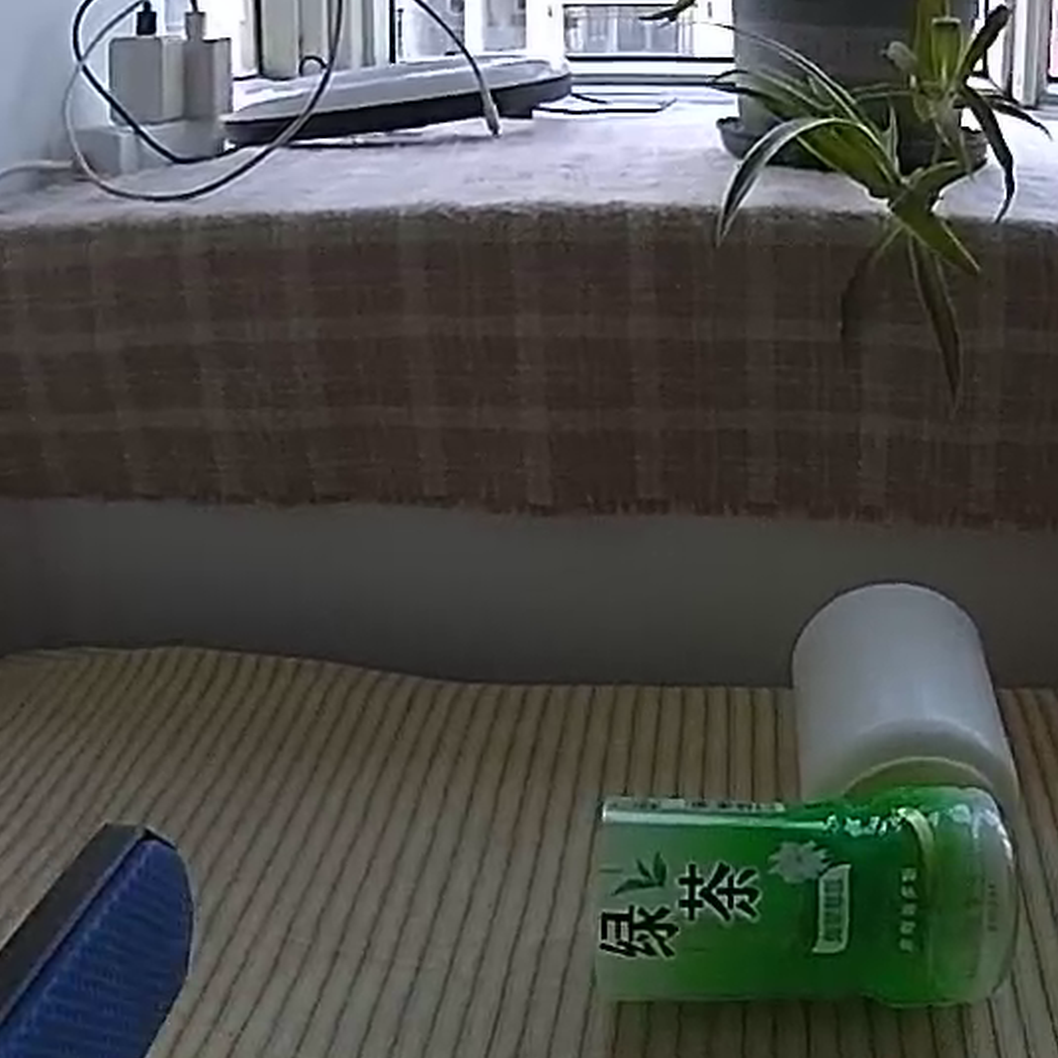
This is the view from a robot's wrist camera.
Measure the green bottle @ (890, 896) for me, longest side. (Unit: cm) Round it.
11 cm

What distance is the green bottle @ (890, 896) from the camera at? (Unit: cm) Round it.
31 cm

